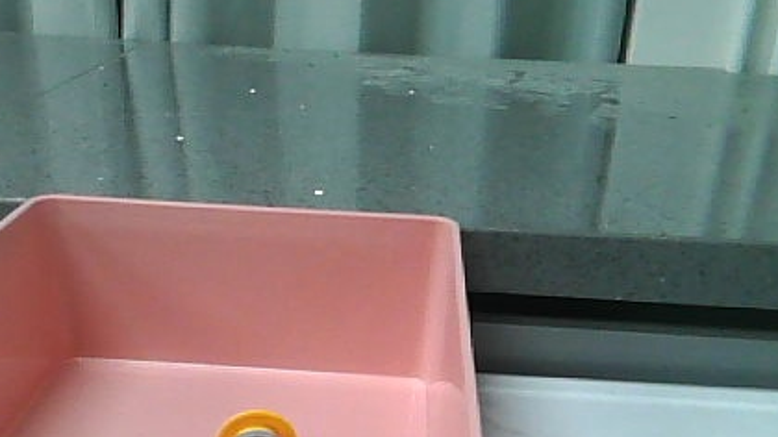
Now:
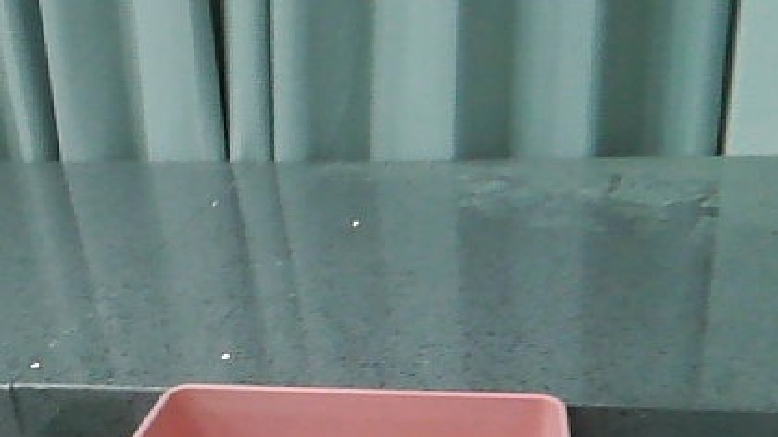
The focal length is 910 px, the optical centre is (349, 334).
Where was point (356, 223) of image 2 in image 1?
[253, 90]
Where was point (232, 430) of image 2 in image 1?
[103, 245]
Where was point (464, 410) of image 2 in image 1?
[353, 228]
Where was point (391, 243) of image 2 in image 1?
[288, 106]
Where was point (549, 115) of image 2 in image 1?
[456, 14]
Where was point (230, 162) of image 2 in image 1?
[122, 39]
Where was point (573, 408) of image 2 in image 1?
[466, 233]
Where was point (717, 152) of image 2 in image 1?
[618, 62]
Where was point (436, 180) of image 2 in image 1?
[338, 65]
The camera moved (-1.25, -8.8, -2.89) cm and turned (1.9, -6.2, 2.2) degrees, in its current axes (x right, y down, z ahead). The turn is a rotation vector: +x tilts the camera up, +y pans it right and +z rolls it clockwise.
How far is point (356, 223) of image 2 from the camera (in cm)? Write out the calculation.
In image 1: (253, 90)
Lens distortion: small
With the camera's turn undone = (253, 90) rotated by (-1.9, 6.2, -2.2) degrees = (344, 125)
Disparity in y = 125 - 223 = -98 px
Pixels from centre = 125 - 334 = -209 px
Depth = (focal length · move down - pixels from centre · move ahead) / disparity = (910 · (-8.8) - (-209) · (-2.89)) / (-98) = (-8008 - 604.01) / (-98) = -8612.01 / (-98) = 87.9 cm
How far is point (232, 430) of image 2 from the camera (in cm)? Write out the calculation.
In image 1: (103, 245)
Lens distortion: small
With the camera's turn undone = (103, 245) rotated by (-1.9, 6.2, -2.2) degrees = (204, 284)
Disparity in y = 284 - 430 = -146 px
Pixels from centre = 284 - 334 = -50 px
Depth = (focal length · move down - pixels from centre · move ahead) / disparity = (910 · (-8.8) - (-50) · (-2.89)) / (-146) = (-8008 - 144.5) / (-146) = -8152.5 / (-146) = 55.8 cm
